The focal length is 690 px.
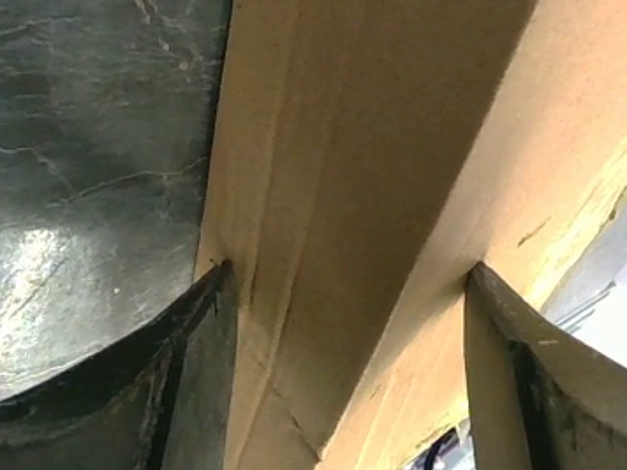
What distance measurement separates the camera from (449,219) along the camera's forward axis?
0.097 meters

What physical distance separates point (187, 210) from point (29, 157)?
4.0 cm

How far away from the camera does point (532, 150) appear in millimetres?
104

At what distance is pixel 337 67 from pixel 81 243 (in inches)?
2.45

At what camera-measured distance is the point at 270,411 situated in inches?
6.00

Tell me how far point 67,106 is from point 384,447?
120mm

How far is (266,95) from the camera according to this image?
11.2cm

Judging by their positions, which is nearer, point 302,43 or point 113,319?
point 302,43

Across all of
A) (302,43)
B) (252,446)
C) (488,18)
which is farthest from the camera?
(252,446)

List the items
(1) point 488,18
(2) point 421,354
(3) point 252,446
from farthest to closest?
(3) point 252,446 > (2) point 421,354 > (1) point 488,18

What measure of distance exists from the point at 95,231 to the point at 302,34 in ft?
0.186

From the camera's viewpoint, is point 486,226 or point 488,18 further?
point 486,226

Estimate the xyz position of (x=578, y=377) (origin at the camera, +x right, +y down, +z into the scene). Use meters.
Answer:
(0.033, 0.018, 0.084)

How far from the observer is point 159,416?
0.086m

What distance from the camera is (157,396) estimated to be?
0.088 meters

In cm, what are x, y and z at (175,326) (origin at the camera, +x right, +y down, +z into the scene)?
(-2.1, 1.4, 10.8)

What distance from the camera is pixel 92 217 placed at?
12.6cm

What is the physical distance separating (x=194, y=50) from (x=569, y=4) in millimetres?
62

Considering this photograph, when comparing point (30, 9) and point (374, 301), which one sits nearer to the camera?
point (30, 9)

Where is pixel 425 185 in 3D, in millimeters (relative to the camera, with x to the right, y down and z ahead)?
(15, -7, 92)

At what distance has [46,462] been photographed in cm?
5.6

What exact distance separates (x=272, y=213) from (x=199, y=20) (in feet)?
0.116

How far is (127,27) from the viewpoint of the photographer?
10.2 cm
